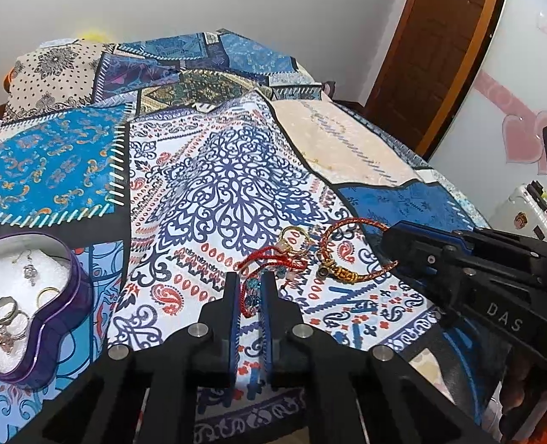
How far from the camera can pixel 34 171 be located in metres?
0.173

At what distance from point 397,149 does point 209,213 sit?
0.302 metres

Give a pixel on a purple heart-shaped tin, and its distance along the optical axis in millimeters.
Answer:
(53, 323), 98 millimeters

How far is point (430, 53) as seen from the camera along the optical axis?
1.309m

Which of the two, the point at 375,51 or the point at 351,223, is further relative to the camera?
the point at 375,51

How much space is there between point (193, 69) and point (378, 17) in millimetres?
1824

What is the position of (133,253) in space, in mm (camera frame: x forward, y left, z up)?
(155, 93, -22)

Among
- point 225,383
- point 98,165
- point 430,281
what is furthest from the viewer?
point 98,165

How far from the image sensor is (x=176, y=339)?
0.070 meters

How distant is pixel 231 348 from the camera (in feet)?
0.237

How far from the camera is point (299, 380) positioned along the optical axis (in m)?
0.066

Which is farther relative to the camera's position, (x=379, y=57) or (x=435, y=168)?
(x=379, y=57)

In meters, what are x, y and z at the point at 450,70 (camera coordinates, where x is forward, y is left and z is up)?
(1.214, -1.221, 0.995)

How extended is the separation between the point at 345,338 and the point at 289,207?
0.310 ft

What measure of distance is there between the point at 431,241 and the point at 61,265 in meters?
0.228

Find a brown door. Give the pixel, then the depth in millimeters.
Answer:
[433, 41], 1246 millimeters

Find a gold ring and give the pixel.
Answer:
(290, 235)

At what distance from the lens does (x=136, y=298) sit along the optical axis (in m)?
0.111

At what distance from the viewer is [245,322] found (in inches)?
4.54

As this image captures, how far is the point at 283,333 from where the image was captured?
7.9cm
